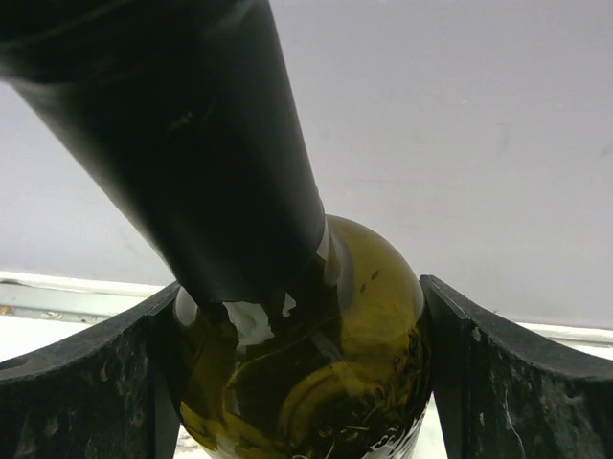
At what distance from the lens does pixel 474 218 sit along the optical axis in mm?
243

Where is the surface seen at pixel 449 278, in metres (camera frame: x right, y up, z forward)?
(0.104, -0.036, 0.295)

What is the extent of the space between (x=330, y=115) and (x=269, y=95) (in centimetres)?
14.6

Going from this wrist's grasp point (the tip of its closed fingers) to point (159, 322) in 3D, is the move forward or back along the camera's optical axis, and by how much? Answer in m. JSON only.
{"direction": "back", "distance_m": 0.043}

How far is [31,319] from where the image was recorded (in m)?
0.359

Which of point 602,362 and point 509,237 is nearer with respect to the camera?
point 602,362

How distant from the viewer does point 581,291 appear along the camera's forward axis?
28.1 cm

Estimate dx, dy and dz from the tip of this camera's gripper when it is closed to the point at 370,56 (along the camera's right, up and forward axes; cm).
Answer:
(2.5, 9.4, 2.7)

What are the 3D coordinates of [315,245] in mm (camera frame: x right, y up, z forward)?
(2, -3, 91)

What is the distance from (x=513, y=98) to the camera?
17.9 centimetres

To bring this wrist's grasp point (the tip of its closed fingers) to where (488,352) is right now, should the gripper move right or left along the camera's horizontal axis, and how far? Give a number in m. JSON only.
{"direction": "right", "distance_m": 0.035}

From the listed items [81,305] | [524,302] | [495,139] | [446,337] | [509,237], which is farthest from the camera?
[81,305]

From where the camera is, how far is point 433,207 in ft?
0.794

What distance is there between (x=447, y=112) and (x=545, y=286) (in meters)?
0.168

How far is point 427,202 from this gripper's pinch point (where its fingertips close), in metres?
0.118

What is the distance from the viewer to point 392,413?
0.302 feet

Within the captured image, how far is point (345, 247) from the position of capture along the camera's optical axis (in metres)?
0.105

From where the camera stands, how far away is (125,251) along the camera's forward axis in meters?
0.337

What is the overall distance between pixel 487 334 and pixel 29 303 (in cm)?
40.3

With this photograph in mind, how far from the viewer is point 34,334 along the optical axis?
0.350 metres

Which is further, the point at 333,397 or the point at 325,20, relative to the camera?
the point at 325,20

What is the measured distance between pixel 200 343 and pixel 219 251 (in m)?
0.034

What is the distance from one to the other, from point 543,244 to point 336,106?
0.159m

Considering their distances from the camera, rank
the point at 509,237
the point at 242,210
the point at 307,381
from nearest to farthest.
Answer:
the point at 242,210 < the point at 307,381 < the point at 509,237

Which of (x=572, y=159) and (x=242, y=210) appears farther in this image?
(x=572, y=159)

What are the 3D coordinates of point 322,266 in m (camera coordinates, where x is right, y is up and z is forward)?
(0.004, -0.008, 0.094)

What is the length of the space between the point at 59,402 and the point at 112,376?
0.017m
